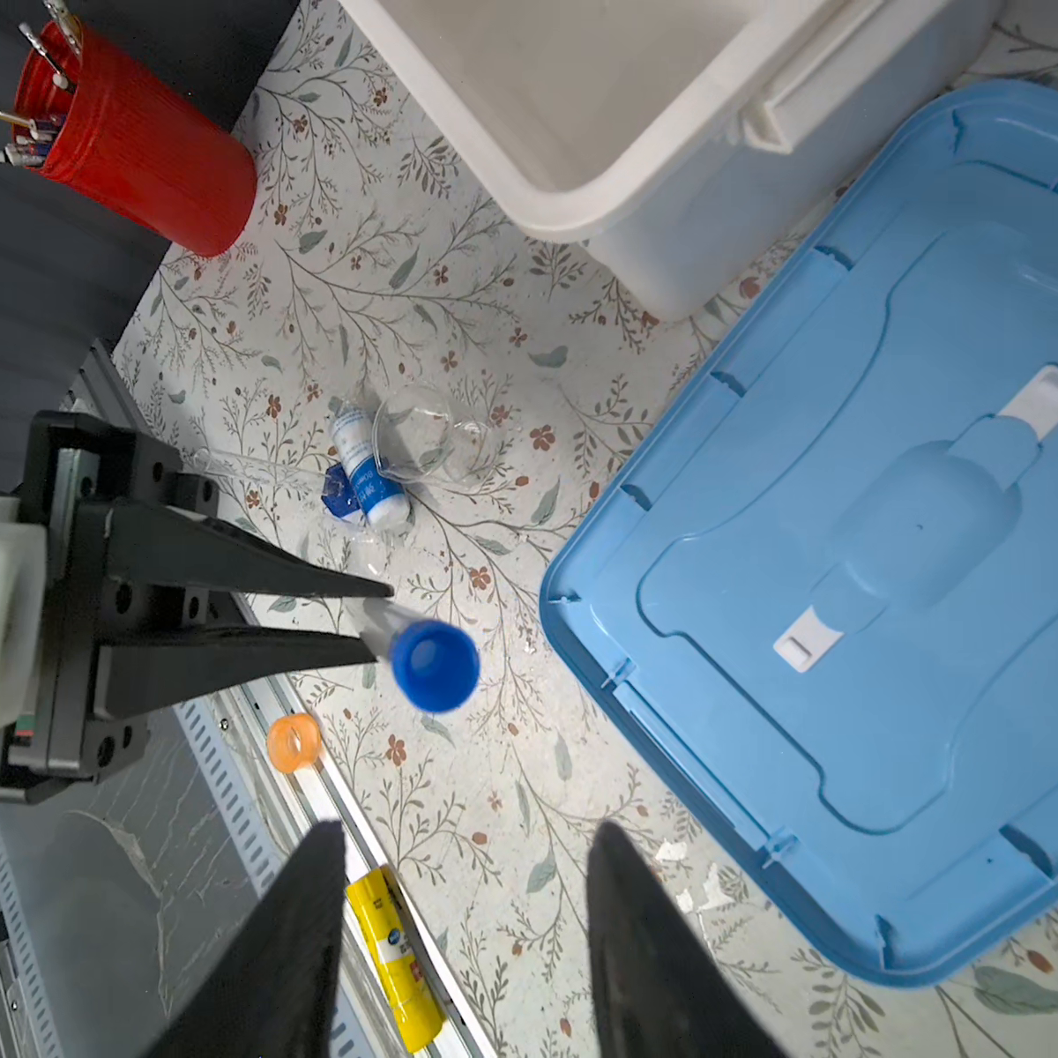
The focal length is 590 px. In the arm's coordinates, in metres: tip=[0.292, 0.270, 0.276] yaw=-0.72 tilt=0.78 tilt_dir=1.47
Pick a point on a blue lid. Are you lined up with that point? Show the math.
Blue lid: at (946, 589)
Where the gripper would land, going straight down: (700, 680)
Offset right in the picture ≈ 0.108 m
Offset up in the picture ≈ 0.043 m
Picture right, in the arm's axes = (cos(yaw), sin(yaw)) = (cos(-0.72), sin(-0.72)) = (0.752, -0.659)
Picture up, in the arm's axes = (-sin(yaw), cos(yaw)) = (0.659, 0.752)
Move = offset right · picture right + offset up · picture up = 0.108 · (0.752, -0.659) + 0.043 · (0.659, 0.752) = (0.110, -0.039) m
Goal = tip + move = (0.292, 0.270) + (0.110, -0.039) = (0.402, 0.231) m
Distance to move = √(0.110² + (-0.039)²) = 0.117 m
Lined up (within 0.02 m)? 0.117 ≥ 0.02, so no
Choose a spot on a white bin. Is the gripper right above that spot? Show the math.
White bin: at (658, 126)
Where the gripper would land, going straight down: (700, 680)
Offset right in the picture ≈ 0.022 m (as if seen from straight overhead; perspective puts the point's pixel left of the landing spot)
Offset up in the picture ≈ 0.174 m
Picture right, in the arm's axes = (cos(yaw), sin(yaw)) = (cos(-0.72), sin(-0.72)) = (0.752, -0.659)
Picture up, in the arm's axes = (-sin(yaw), cos(yaw)) = (0.659, 0.752)
Move = offset right · picture right + offset up · picture up = 0.022 · (0.752, -0.659) + 0.174 · (0.659, 0.752) = (0.131, 0.116) m
Goal = tip + move = (0.292, 0.270) + (0.131, 0.116) = (0.423, 0.386) m
Distance to move = √(0.131² + 0.116²) = 0.175 m
Lined up (within 0.02 m)? 0.175 ≥ 0.02, so no
